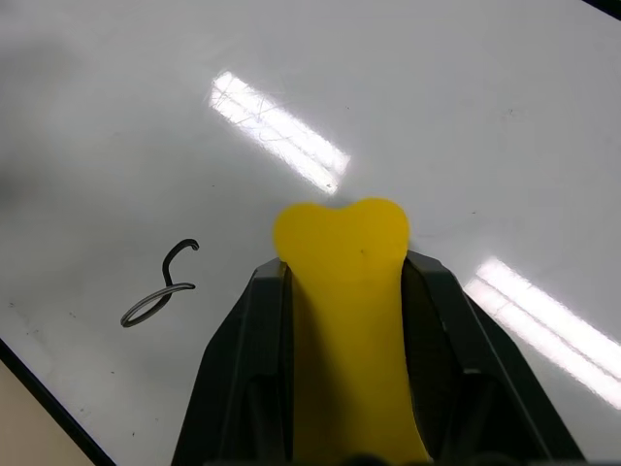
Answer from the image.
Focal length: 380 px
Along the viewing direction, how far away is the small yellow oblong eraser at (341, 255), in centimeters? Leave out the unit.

8.9

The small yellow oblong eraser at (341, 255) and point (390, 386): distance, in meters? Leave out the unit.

0.030

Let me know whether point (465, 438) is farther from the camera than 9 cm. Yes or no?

no

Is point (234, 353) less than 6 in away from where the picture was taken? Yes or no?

yes

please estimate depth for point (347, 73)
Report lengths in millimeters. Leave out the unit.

136

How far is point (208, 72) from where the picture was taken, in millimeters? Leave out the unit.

144

